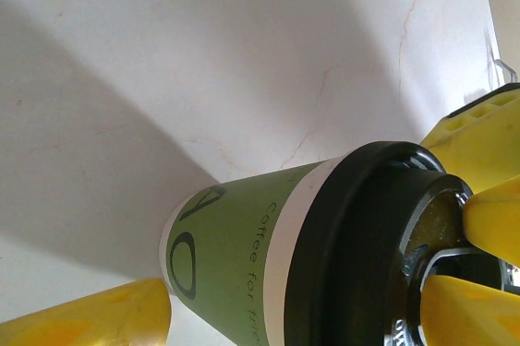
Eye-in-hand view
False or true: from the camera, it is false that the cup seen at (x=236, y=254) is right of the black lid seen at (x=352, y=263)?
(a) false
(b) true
b
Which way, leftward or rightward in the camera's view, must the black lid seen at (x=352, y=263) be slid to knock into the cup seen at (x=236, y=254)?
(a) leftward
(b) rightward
a
